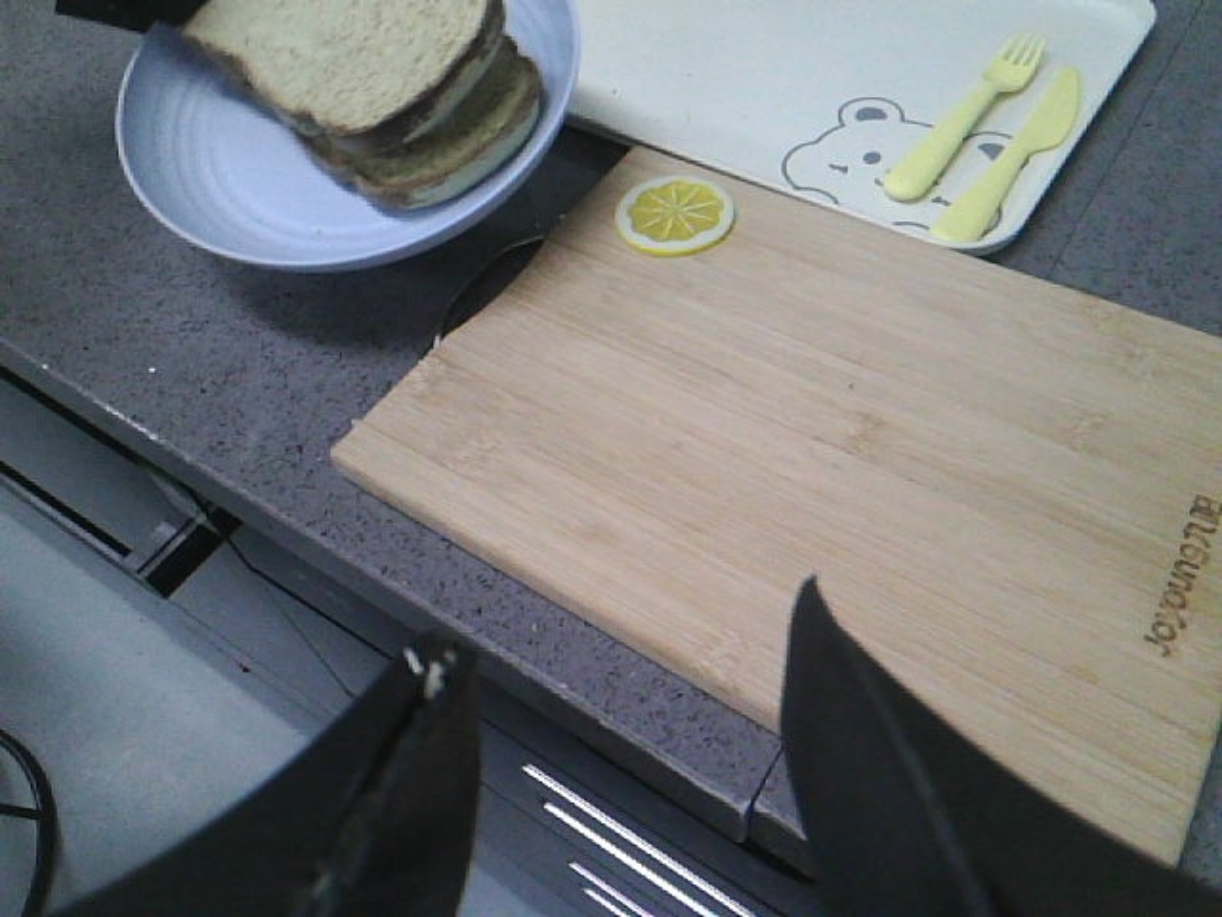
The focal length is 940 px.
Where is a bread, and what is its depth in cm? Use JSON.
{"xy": [434, 167], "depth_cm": 41.5}
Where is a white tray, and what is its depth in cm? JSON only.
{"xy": [799, 96], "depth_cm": 54.0}
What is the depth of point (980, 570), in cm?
33.5
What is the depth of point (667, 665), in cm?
33.7
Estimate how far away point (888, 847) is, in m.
0.069
